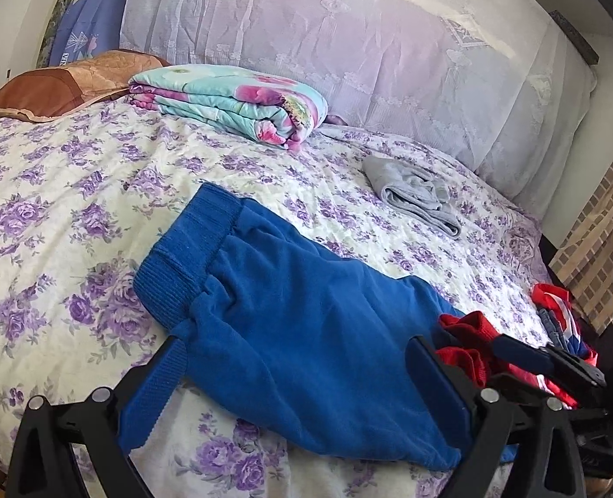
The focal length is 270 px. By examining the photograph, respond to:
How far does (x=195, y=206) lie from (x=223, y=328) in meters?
0.078

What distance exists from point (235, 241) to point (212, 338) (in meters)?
0.063

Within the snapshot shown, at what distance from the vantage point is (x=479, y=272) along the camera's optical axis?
48.7cm

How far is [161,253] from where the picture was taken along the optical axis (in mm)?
116

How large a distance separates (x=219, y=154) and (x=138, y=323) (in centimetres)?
31.6

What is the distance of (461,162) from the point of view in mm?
820

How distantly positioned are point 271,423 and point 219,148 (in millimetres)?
398

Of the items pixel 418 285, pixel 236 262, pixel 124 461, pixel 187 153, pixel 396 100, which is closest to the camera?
pixel 124 461

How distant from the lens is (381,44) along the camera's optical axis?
670 mm

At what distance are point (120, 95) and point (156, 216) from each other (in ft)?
1.732

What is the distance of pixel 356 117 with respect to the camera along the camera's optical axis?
0.834 meters

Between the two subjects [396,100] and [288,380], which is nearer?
[288,380]

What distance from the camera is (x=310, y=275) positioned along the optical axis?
17.1 cm

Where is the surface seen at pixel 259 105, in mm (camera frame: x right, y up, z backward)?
(-91, 291, -480)

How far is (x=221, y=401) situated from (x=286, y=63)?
92.8cm

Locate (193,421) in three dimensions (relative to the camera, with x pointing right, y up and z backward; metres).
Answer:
(-0.053, -0.082, -0.100)

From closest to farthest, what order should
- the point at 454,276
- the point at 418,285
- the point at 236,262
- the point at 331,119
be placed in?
the point at 236,262 < the point at 418,285 < the point at 454,276 < the point at 331,119

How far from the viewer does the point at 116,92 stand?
43.7 cm

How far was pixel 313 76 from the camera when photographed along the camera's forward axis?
755mm

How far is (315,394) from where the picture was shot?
0.128 metres

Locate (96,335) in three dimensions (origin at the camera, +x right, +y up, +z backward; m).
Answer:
(-0.114, -0.045, -0.106)

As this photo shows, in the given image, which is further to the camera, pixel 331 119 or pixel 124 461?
pixel 331 119

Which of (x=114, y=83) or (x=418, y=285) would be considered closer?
(x=418, y=285)
